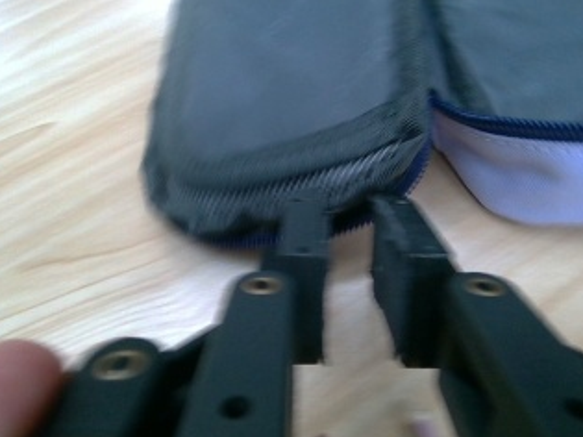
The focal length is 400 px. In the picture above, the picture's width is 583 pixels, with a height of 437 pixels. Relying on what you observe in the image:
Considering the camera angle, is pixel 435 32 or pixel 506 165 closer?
pixel 506 165

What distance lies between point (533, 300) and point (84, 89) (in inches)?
7.69

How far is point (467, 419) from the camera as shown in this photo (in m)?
0.063

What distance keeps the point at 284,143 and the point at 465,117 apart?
0.166ft

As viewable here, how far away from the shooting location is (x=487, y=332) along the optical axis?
60 millimetres

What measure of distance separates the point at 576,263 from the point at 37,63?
236 mm

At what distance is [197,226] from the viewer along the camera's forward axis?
116 millimetres

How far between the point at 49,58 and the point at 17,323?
0.122 metres

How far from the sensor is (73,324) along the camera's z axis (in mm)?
140

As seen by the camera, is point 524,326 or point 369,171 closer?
point 524,326

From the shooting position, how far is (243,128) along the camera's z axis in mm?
117

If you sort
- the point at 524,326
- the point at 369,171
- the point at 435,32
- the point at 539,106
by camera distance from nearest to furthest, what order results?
the point at 524,326 < the point at 369,171 < the point at 539,106 < the point at 435,32

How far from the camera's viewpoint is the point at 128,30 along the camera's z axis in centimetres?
19.0

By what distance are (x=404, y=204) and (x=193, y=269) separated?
0.259 ft

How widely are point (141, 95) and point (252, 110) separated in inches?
3.13

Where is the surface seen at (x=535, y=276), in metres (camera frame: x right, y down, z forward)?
(0.079, 0.019, 0.125)

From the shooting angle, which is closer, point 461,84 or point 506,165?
point 506,165

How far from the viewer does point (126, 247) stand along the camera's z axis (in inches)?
5.85

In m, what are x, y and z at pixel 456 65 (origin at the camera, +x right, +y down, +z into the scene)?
(0.063, -0.058, 0.150)

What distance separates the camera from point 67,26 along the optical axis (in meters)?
0.196

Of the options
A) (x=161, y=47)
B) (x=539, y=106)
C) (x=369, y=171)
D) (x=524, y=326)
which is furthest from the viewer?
(x=161, y=47)

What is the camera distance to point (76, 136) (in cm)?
17.1

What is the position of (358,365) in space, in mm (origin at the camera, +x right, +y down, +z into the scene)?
(21, 45, 123)
